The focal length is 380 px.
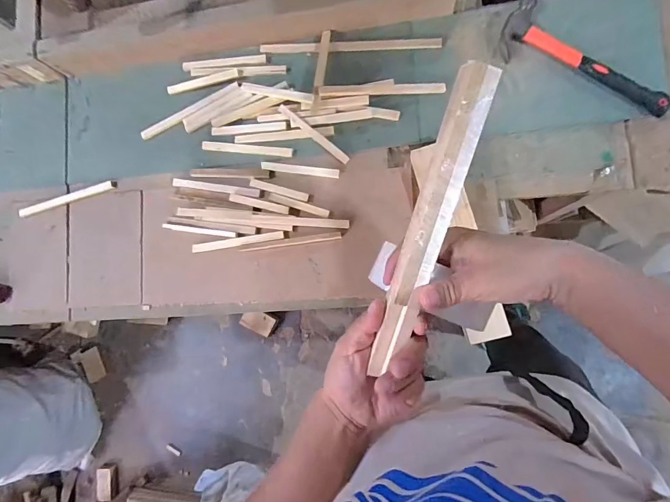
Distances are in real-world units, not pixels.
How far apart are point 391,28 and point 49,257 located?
74.7 cm

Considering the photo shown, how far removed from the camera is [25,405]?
1279 millimetres

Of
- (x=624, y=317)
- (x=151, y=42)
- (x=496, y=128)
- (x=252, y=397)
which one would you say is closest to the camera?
(x=624, y=317)

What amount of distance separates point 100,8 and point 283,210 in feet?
1.636

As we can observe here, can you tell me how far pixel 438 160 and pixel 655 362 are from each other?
8.85 inches

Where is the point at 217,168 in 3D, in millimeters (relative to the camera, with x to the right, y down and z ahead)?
(-209, -147, 673)

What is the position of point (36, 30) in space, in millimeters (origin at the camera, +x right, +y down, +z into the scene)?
(-530, -391, 671)

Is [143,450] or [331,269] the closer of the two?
[331,269]

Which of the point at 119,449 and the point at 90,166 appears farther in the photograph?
the point at 119,449

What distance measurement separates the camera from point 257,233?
649mm

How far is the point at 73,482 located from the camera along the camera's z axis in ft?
5.025

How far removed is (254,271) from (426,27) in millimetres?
509

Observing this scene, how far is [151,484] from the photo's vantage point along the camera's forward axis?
56.84 inches

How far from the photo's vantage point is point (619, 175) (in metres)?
0.588

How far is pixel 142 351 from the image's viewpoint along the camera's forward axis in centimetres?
156.0

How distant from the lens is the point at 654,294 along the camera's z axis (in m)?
0.280

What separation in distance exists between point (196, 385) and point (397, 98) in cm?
138.2

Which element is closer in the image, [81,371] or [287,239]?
[287,239]

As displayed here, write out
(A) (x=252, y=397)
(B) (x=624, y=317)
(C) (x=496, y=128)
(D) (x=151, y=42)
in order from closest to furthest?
(B) (x=624, y=317), (C) (x=496, y=128), (D) (x=151, y=42), (A) (x=252, y=397)

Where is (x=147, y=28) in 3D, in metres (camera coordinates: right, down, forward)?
(-0.327, -0.390, 0.661)

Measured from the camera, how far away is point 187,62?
689mm

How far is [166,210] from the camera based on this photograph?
0.675 m

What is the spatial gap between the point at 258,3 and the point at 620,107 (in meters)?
0.609
